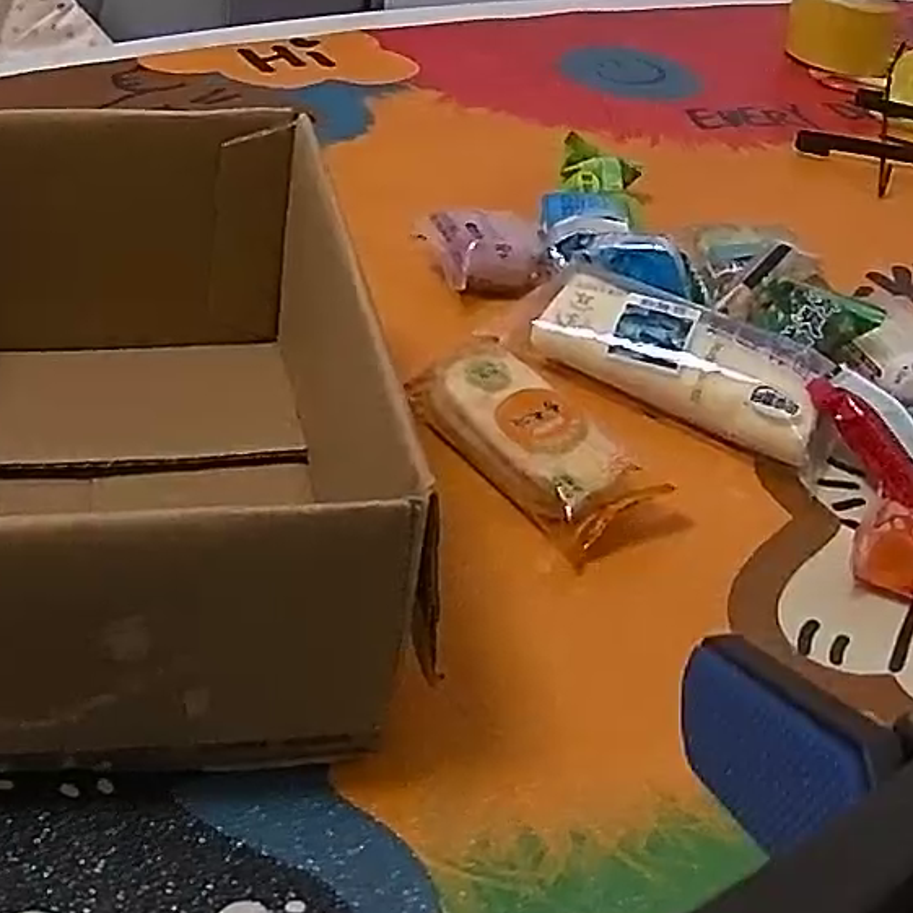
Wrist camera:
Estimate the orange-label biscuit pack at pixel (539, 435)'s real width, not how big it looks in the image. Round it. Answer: The physical width of the orange-label biscuit pack at pixel (539, 435) comes out to 0.04 m.
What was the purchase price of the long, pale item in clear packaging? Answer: The purchase price of that item cannot be determined from the photo.
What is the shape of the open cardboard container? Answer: The open cardboard container is rectangular.
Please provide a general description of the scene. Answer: An open cardboard box stands on the left of a brightly coloured surface decorated with painted patterns and lettering. Several packaged items in various colours lie to the right of the box, and part of a blue and black object is visible at the lower right.
